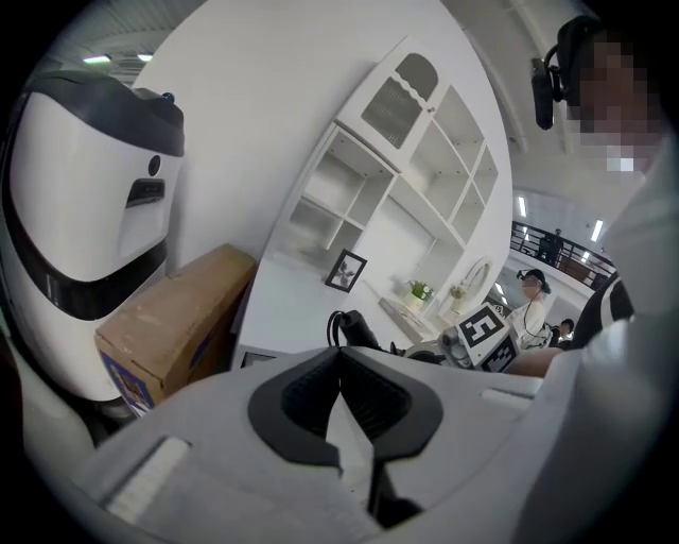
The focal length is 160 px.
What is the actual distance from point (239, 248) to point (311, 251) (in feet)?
1.187

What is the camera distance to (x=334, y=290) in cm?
60.1

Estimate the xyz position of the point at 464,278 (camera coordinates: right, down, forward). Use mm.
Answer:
(1340, 99, 1461)

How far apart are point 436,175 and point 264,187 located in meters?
0.998

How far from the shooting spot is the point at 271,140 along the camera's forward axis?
55.3cm

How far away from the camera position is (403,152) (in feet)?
1.620

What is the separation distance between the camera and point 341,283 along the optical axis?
625 mm

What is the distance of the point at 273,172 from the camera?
2.020 ft

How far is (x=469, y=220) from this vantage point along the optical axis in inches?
34.02

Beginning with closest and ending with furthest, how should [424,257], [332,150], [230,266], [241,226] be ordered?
1. [230,266]
2. [332,150]
3. [241,226]
4. [424,257]

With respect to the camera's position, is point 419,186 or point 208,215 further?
point 419,186

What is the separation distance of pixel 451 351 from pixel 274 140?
89.3cm

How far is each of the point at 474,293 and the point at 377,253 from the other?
5.826 feet

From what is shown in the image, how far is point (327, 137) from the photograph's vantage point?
0.422 metres

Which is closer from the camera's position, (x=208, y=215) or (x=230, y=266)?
(x=230, y=266)

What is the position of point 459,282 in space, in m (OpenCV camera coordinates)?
(1.271, 0.131, 1.451)

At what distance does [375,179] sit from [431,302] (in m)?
0.818

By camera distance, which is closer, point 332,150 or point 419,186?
point 332,150

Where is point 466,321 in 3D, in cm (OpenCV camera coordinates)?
(18.7, 7.6, 19.3)

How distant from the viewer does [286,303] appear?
37.0cm

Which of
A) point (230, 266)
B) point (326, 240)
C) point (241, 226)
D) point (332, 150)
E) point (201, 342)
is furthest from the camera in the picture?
point (326, 240)

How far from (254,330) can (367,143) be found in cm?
61.7

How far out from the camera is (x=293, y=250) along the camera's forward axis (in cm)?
77.8
